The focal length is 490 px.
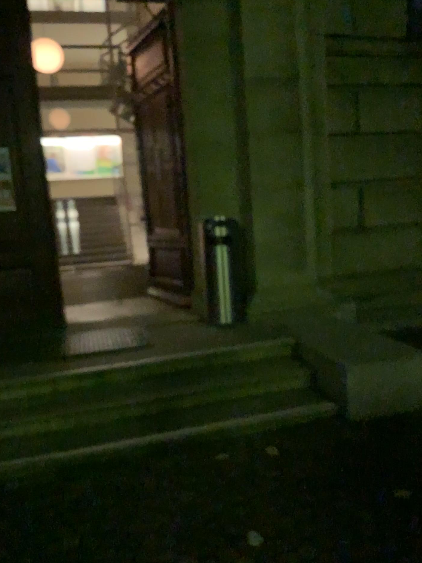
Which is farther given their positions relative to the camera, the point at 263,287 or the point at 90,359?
the point at 263,287

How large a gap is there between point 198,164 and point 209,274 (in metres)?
1.13

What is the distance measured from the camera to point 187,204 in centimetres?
492

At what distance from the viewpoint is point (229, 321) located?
4615mm

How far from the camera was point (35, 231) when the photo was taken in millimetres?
4989

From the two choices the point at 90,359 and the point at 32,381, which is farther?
the point at 90,359

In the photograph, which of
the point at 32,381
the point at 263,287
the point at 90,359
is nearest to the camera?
the point at 32,381

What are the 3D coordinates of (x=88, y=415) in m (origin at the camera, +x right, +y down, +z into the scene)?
(-0.85, 0.93, 3.38)

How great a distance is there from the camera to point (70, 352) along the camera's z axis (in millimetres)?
4056

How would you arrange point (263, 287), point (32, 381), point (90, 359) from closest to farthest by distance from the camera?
point (32, 381), point (90, 359), point (263, 287)

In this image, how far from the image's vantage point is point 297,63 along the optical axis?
4650mm

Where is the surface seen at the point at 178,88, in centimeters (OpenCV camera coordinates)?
(-32, -189, 473)

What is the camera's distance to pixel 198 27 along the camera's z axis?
466 centimetres

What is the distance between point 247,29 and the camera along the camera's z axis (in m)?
4.54

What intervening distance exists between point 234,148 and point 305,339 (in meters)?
2.10

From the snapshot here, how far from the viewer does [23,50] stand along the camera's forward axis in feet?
15.6

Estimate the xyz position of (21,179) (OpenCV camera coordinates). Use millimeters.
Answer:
(-1884, -1010, 4822)

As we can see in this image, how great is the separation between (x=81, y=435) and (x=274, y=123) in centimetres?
326

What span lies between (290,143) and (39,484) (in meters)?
3.63

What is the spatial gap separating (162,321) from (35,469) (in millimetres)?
2014

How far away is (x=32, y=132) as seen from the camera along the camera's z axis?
16.0 feet

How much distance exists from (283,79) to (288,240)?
1547 millimetres
